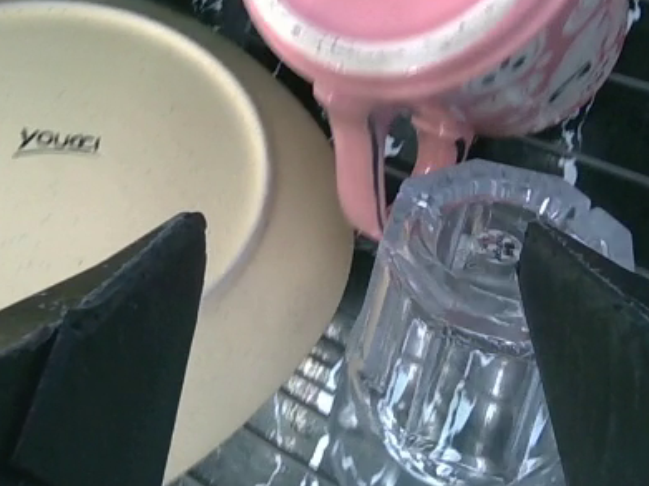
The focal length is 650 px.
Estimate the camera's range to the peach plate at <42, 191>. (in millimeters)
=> 193 mm
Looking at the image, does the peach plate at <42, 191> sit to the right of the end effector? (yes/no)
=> no
